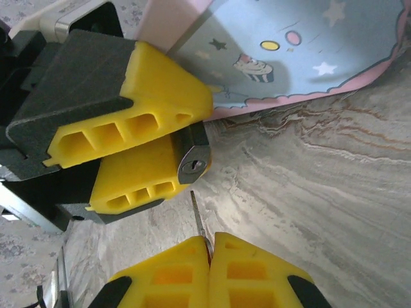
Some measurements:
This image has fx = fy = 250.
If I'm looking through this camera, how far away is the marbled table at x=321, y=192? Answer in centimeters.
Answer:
10.5
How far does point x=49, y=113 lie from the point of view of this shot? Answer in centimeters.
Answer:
6.7
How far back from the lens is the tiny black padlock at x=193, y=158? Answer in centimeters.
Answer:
9.9
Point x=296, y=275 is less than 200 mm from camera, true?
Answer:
Yes
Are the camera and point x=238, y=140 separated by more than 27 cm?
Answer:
No
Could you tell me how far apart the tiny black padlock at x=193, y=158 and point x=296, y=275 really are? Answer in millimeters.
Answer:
54
